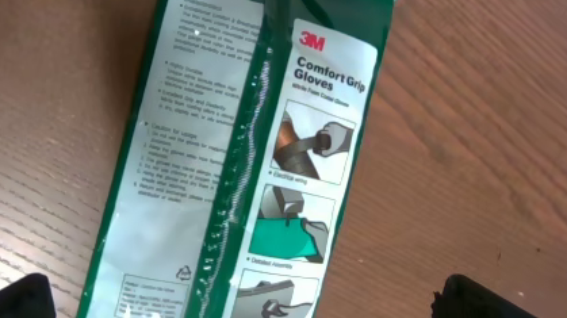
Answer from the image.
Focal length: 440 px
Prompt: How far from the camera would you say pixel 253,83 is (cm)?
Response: 23.7

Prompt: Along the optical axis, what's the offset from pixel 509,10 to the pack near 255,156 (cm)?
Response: -8.4

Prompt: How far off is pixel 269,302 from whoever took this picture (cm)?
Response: 24.7

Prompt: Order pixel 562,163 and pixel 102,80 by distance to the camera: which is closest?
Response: pixel 102,80

